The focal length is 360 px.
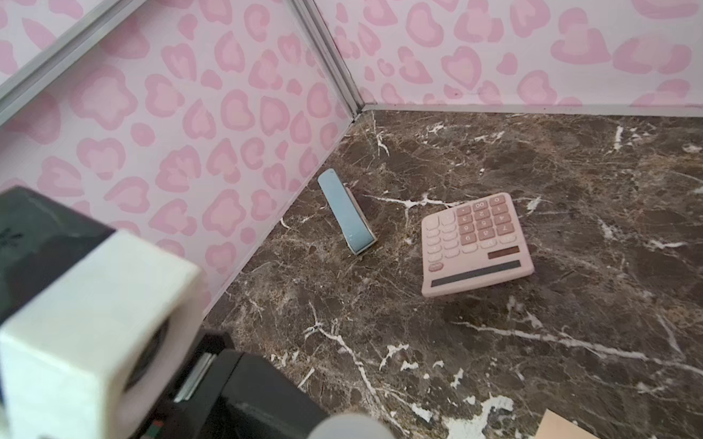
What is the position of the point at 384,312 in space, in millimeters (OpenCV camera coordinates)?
(42, 113, 465)

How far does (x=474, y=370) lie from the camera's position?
1.218 feet

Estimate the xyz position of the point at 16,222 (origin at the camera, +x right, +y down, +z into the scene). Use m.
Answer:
(-0.064, 0.001, 0.068)

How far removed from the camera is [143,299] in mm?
68

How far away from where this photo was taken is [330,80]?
816 millimetres

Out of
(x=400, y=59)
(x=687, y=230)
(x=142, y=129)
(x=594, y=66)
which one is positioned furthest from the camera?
(x=400, y=59)

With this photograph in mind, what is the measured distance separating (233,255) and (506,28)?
61.2 cm

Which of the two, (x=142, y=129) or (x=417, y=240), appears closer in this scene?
(x=417, y=240)

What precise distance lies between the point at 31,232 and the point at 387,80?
74.9cm

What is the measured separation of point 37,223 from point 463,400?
1.240 ft

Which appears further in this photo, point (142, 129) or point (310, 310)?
point (142, 129)

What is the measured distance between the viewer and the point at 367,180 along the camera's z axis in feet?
2.125

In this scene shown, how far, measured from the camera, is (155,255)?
76 millimetres

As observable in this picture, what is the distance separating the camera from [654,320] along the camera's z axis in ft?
1.064

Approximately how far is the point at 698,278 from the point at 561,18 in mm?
329

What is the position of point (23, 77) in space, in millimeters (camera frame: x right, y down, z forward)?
(-420, -169, 459)

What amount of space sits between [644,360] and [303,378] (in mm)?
359

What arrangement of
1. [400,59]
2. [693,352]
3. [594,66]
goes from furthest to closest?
[400,59] → [594,66] → [693,352]

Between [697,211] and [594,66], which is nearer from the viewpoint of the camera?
[697,211]

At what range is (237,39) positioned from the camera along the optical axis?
66.6 centimetres

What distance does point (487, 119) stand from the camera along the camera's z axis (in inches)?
23.25

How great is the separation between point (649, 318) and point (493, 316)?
134mm

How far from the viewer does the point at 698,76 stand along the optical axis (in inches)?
16.83
